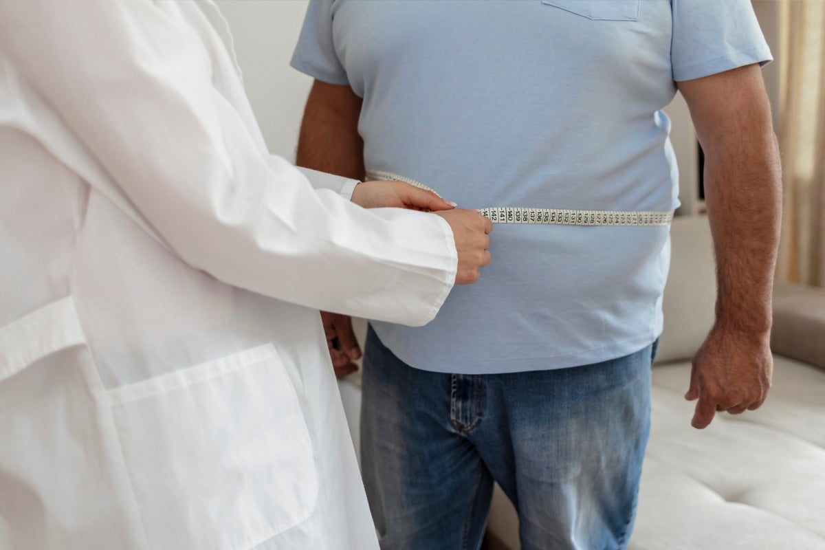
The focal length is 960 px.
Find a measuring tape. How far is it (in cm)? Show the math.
Location: (547, 212)
Opposite edges: (366, 174), (668, 224)
Apparent size = √((668 - 366)² + (224 - 174)²) = 306 px
Physical size ≈ 41.0 cm
Distance = focal length × physical size / apparent size = 960 × 41.0 / 306 = 128.6 cm
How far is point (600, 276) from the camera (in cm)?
129.8
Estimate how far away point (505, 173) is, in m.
1.272
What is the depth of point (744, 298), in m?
1.334
